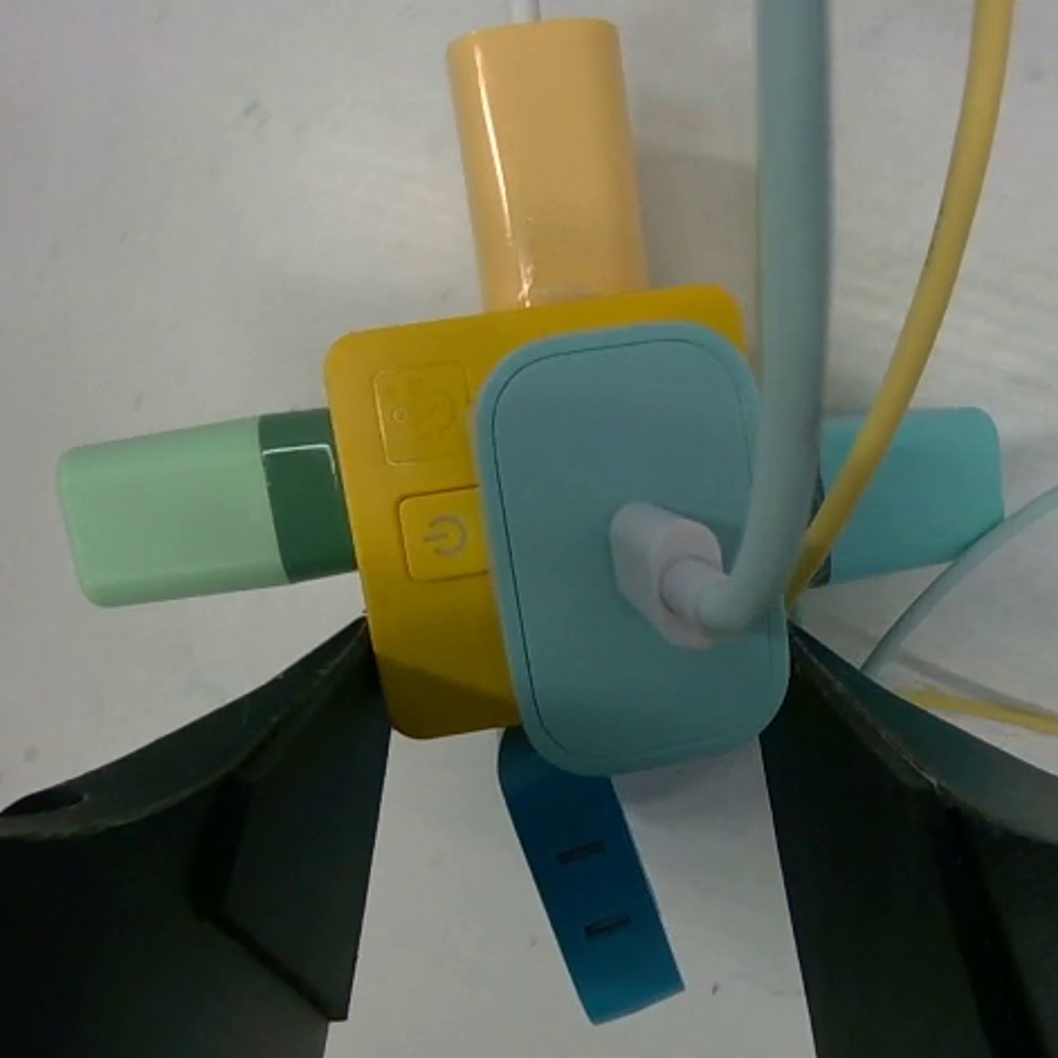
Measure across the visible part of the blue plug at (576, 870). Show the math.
Real span ≈ 1.7 cm
Edges: (537, 885), (636, 849)
Span in pixels = √((636 − 537)² + (885 − 849)²) = 105 px
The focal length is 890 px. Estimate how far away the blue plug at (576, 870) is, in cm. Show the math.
Distance from the camera = focal length × real span / span in pixels = 890 × 1.7 / 105 = 14.4 cm
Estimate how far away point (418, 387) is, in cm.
12.2
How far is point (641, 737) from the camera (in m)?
0.118
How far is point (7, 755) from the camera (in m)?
0.256
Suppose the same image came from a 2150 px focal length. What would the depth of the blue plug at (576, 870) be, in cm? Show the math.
Distance from the camera = focal length × real span / span in pixels = 2150 × 1.7 / 105 = 34.8 cm
